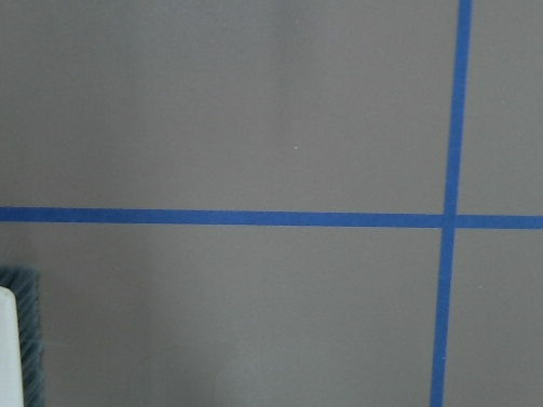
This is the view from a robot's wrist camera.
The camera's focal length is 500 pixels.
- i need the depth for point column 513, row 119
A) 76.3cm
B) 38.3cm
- B
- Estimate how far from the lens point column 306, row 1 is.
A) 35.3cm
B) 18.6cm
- A
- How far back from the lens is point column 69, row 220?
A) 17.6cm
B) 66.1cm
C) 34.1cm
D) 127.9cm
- C
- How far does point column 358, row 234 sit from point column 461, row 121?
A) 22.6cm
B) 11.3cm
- B
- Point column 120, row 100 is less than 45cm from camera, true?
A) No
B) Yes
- B
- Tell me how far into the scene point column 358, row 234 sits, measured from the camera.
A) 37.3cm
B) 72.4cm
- A
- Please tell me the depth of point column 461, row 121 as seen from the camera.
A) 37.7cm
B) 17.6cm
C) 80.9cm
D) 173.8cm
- A
